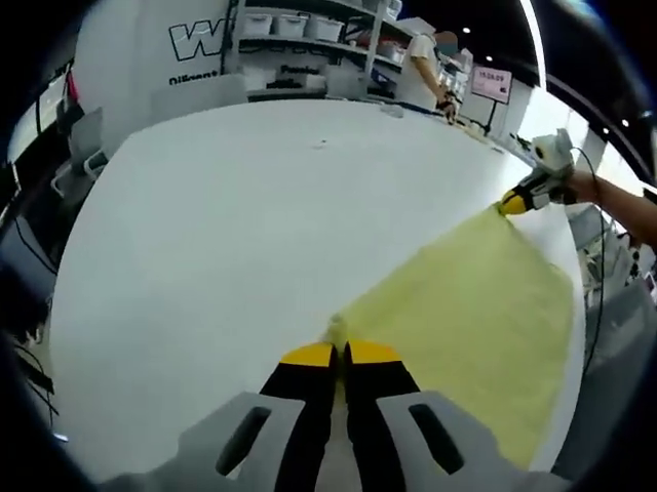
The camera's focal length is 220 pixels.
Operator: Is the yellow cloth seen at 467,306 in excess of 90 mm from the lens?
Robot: Yes.
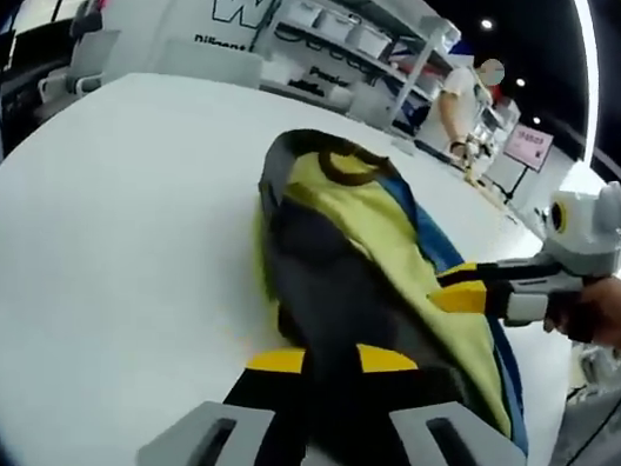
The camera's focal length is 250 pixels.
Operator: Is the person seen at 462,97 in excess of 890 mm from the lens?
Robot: Yes.
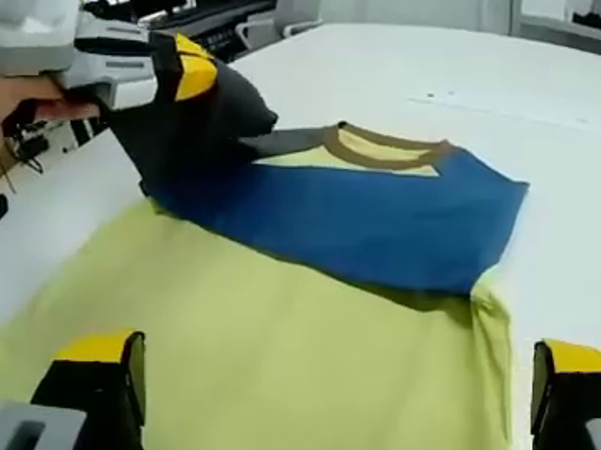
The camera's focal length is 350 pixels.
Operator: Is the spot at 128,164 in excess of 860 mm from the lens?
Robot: No.
